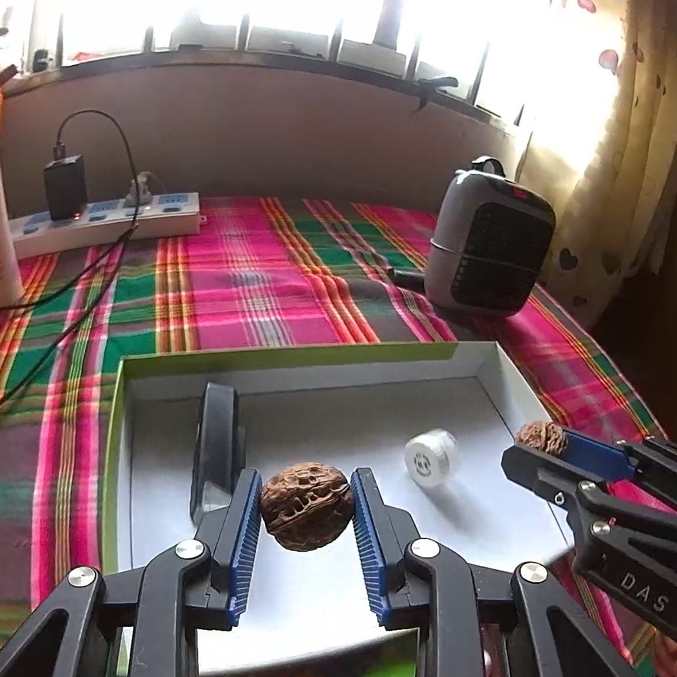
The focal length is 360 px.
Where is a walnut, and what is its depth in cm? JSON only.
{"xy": [306, 506], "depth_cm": 10.5}
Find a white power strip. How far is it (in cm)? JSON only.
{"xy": [173, 213], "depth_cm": 32.7}
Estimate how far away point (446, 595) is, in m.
0.06
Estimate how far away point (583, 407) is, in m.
0.26
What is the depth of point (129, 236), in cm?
30.2
